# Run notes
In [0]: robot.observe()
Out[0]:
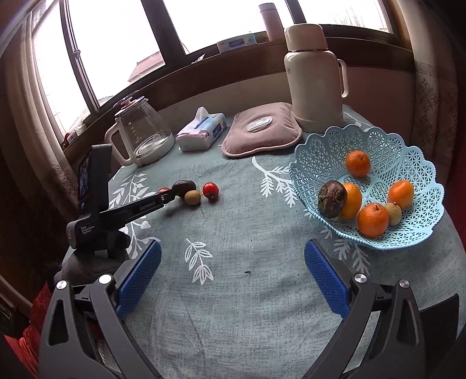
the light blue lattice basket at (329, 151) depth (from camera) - 244 millimeters
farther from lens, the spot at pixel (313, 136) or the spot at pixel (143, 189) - the spot at pixel (143, 189)
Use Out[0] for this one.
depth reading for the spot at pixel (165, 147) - 502 millimeters
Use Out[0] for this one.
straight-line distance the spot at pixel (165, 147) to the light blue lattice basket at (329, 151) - 441 millimeters
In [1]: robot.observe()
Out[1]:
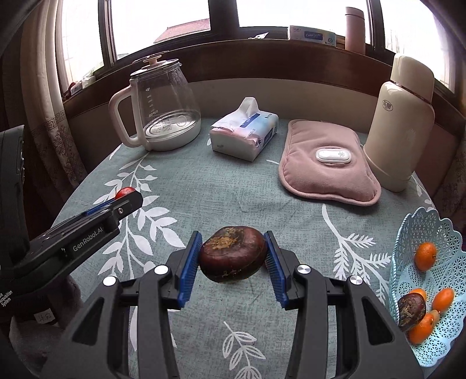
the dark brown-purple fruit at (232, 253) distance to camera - 93 millimeters
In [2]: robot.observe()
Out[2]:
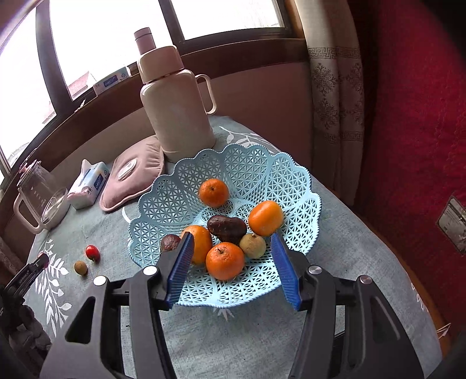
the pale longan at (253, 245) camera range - 173 millimeters
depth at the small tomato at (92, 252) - 217 millimeters
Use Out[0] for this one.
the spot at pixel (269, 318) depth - 136 millimeters
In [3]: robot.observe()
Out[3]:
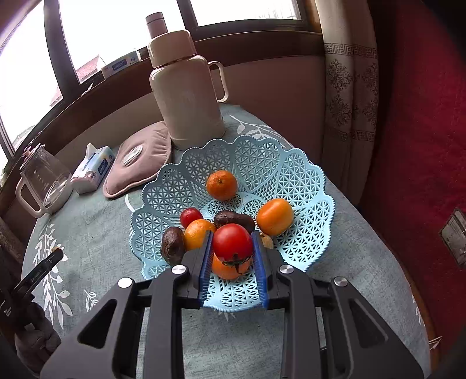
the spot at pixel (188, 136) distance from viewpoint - 339 millimeters
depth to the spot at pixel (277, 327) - 124 millimeters
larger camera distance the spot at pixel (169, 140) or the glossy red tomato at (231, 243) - the spot at pixel (169, 140)
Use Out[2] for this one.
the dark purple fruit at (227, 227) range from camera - 182 millimeters
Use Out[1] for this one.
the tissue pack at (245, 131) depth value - 296 millimeters
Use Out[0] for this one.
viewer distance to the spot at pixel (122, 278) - 69 millimeters
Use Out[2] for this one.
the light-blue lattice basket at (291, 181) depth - 208 millimeters
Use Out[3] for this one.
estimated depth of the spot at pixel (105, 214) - 276 millimeters
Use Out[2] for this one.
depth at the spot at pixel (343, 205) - 209 millimeters
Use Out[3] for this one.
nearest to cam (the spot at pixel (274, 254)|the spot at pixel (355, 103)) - the spot at pixel (274, 254)
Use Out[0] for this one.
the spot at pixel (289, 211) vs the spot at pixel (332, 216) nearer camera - the spot at pixel (332, 216)
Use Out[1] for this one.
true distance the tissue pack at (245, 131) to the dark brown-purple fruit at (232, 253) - 246 millimeters
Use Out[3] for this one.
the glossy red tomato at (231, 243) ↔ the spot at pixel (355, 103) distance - 807 millimeters
